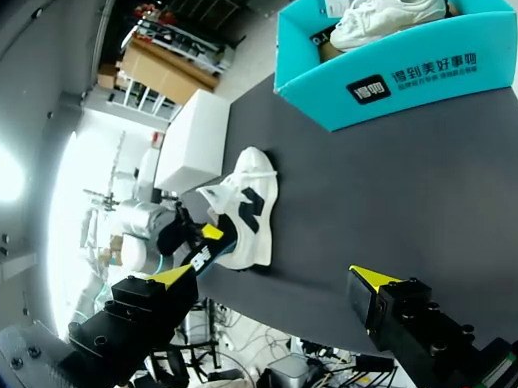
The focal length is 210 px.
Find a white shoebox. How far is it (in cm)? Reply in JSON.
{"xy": [190, 161], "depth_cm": 60.6}
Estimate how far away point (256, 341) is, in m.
1.397
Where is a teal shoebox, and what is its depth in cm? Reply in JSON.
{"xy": [415, 74], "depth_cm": 20.8}
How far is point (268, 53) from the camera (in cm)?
215.1
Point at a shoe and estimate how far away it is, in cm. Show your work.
Location: (246, 196)
Endpoints: (234, 169), (259, 264)
Size in pixels = √((259 - 234)² + (264 - 169)²) = 98 px
Physical size ≈ 21.5 cm
Depth = focal length · physical size / size in pixels = 210 · 21.5 / 98 = 46.1 cm
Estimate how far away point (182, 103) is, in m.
3.357
